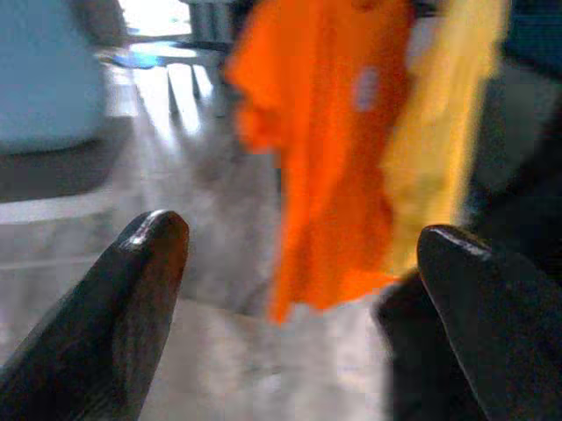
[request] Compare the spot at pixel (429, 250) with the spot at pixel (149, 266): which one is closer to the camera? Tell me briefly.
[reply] The spot at pixel (149, 266), I think.
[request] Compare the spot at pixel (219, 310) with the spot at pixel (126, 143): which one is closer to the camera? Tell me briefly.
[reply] The spot at pixel (126, 143), I think.
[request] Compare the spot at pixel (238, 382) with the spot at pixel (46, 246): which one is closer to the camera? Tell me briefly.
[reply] The spot at pixel (238, 382), I think.
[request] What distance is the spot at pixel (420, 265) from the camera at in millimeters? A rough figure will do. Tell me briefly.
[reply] Roughly 103 mm.
